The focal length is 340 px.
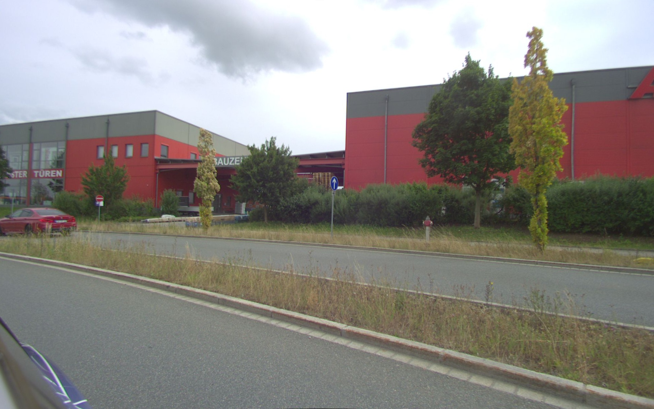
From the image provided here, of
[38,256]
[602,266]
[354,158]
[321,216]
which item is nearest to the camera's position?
[602,266]

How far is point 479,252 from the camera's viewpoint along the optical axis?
32.1ft

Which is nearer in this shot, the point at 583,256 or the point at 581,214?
the point at 583,256

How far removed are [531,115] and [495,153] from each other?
584 cm

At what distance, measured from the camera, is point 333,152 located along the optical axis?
31076 millimetres

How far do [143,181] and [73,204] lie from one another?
687 centimetres

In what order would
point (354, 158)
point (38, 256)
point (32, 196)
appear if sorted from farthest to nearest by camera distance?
point (32, 196), point (354, 158), point (38, 256)

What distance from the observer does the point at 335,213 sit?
22.0 m

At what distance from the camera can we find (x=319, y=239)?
13.5 metres

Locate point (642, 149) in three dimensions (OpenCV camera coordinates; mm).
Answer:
(22545, -3644, 23859)

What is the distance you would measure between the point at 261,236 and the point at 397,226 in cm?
942

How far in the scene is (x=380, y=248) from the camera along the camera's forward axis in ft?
36.8

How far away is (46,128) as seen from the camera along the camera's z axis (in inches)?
1711

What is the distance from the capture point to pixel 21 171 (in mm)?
44481

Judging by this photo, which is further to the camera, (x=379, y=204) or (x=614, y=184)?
(x=379, y=204)

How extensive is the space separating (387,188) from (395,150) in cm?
669

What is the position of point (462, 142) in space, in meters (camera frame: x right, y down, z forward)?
(6.75, -2.81, 16.33)

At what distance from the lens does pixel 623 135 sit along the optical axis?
24265 millimetres

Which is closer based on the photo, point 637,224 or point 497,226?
point 637,224

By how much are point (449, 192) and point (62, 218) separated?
69.9ft

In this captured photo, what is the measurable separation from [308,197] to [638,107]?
2411 centimetres

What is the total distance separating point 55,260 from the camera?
9.21 metres

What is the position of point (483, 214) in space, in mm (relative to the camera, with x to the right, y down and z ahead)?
(8912, 602, 18774)
